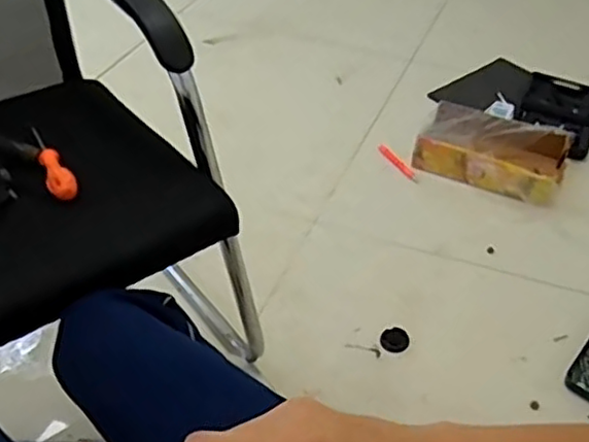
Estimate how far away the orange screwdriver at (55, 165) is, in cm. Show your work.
Opposite edges: (31, 129), (79, 192)
Physical size across the line of sight ≈ 10.4 cm
Size in the image = √((79 - 31)² + (192 - 129)²) = 79 px
Focal length ≈ 670 px
Distance = focal length · physical size / size in the image = 670 · 10.4 / 79 = 88.2 cm
